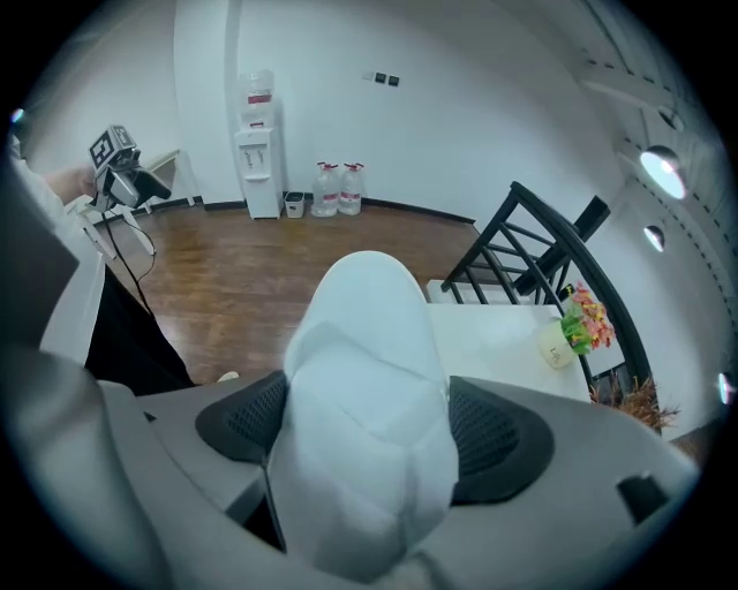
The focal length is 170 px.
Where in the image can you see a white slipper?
(363, 382)

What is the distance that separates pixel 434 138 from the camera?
58.89 inches

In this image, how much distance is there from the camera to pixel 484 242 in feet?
3.149

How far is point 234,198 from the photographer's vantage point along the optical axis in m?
1.582

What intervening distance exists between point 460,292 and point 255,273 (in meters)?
1.720

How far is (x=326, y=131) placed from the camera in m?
1.387

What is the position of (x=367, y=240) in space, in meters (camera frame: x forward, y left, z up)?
(1.742, -0.014, 0.527)

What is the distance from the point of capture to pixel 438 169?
1.805 meters

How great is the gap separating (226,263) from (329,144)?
1562mm

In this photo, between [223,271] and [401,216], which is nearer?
[223,271]

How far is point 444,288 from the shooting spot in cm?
138.5

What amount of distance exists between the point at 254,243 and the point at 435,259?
1827 millimetres

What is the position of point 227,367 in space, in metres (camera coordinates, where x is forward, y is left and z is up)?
(0.845, 0.837, -0.459)

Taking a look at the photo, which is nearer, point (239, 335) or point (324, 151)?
point (239, 335)

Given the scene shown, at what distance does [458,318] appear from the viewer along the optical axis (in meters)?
0.357

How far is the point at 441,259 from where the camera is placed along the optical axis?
1.813m

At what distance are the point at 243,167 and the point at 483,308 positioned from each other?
78.13 inches

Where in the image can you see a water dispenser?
[256, 151]
